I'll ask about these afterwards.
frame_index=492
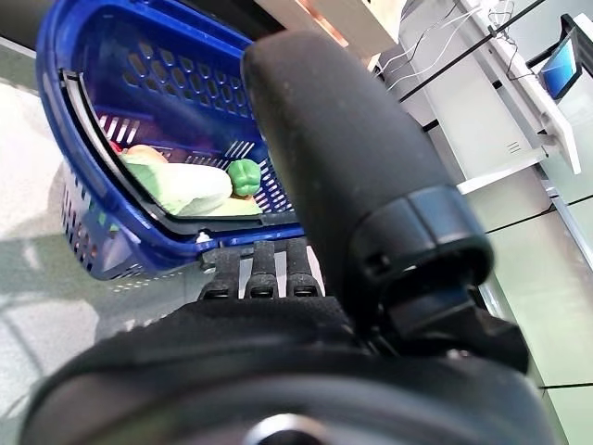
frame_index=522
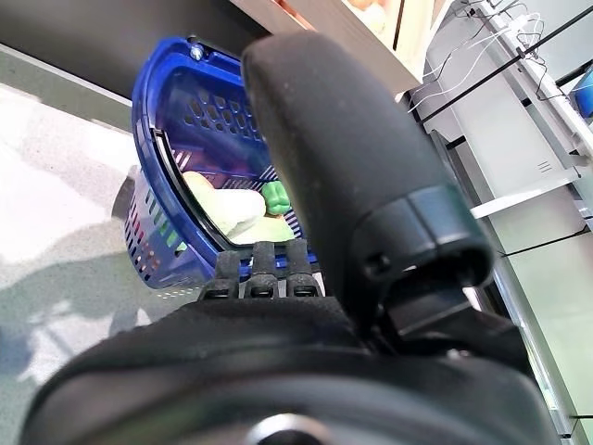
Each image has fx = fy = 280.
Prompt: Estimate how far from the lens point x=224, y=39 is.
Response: Around 436mm

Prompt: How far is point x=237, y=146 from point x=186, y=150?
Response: Around 98mm

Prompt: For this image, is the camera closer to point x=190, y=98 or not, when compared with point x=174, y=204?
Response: No

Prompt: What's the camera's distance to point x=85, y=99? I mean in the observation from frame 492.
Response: Around 215mm

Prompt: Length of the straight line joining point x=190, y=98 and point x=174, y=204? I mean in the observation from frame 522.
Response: Around 231mm

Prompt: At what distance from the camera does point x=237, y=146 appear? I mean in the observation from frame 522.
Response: Around 560mm

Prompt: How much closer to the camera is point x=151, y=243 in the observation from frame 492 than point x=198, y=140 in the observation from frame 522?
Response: 287mm

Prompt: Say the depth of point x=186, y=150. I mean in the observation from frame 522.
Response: Around 511mm

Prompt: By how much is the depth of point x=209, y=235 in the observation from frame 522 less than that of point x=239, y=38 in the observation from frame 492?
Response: 148mm

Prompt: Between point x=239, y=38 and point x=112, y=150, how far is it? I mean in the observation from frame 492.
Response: Around 288mm

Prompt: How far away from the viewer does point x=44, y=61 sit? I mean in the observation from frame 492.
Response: Around 210mm

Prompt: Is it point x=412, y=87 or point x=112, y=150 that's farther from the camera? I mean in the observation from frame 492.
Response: Point x=412, y=87

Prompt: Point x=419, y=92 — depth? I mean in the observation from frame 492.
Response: Around 2041mm

